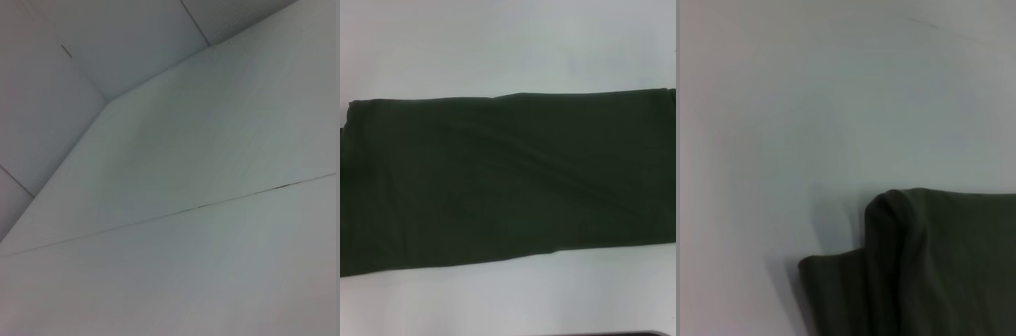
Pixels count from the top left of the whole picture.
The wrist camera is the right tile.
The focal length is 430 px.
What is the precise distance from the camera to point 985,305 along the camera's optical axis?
0.896ft

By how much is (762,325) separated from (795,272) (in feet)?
0.112

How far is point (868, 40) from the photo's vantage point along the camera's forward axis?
417 millimetres

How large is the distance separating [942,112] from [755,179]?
0.223m

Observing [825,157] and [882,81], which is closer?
[825,157]

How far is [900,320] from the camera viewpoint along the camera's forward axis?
0.788 feet

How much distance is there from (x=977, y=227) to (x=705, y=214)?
0.653ft

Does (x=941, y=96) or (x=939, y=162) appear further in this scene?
(x=941, y=96)

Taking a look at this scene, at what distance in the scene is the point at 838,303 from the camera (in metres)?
0.229

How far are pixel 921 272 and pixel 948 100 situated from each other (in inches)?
8.77

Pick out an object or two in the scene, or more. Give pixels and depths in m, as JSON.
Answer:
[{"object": "shirt", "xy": [952, 266], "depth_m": 0.276}]

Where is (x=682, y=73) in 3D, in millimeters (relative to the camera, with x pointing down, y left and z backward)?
(-60, 105, -270)

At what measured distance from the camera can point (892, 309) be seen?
242mm

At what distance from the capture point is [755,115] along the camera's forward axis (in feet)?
0.923

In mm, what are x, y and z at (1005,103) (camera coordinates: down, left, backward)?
(-74, -179, -496)

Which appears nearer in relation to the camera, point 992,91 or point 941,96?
point 941,96

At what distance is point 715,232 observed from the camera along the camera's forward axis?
0.219 metres

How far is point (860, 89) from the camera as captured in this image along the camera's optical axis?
36.1cm
